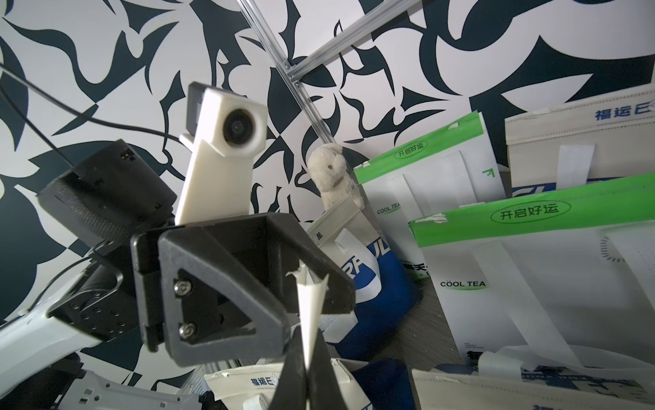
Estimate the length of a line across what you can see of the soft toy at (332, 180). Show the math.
Actual span ≈ 10.5 cm
Edge pixels: (317, 187), (348, 174)
Apparent span = √((348 − 317)² + (187 − 174)²) = 34 px
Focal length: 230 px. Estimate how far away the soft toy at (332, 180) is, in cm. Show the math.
Depth = focal length × actual span / apparent span = 230 × 10.5 / 34 = 71.0 cm
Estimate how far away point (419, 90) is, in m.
0.557
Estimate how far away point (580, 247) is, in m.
0.186
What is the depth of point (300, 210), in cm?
87.4
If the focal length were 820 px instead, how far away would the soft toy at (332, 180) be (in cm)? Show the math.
Depth = focal length × actual span / apparent span = 820 × 10.5 / 34 = 253.2 cm
